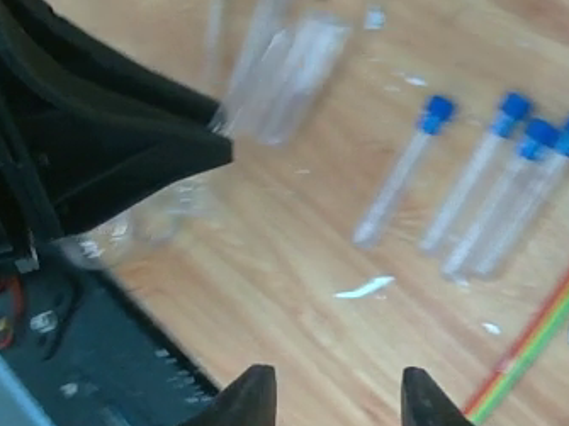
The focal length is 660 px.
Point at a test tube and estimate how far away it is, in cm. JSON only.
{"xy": [515, 107], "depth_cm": 29.0}
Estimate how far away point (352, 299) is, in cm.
35.0
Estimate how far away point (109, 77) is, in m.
0.245
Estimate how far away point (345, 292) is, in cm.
35.2
